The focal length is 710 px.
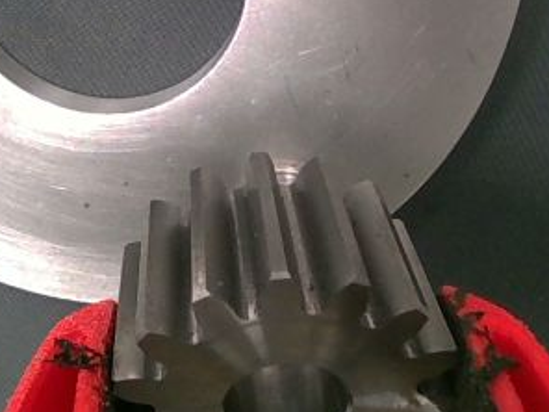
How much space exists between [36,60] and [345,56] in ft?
0.182

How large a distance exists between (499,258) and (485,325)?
7.0 centimetres

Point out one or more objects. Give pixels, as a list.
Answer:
- smaller gear (279,364)

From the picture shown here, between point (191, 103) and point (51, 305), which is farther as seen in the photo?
point (51, 305)

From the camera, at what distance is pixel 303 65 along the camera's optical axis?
12.0 cm

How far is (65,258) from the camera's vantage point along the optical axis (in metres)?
0.141

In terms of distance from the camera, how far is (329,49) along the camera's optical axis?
0.118 m

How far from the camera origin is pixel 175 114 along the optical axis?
0.124 metres

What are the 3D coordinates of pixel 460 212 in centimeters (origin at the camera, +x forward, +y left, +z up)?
(14.5, -3.7, -0.1)

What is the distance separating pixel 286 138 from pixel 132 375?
0.188ft

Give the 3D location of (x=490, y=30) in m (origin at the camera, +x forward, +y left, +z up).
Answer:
(0.117, -0.035, 0.029)

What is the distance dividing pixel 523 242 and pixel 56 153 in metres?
0.094

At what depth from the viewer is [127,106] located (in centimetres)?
12.6

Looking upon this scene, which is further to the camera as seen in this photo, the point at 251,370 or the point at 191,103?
the point at 191,103

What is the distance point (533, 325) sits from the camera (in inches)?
6.35

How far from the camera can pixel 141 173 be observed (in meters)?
0.131

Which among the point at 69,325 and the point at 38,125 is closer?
the point at 69,325

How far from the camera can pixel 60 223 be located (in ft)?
0.447
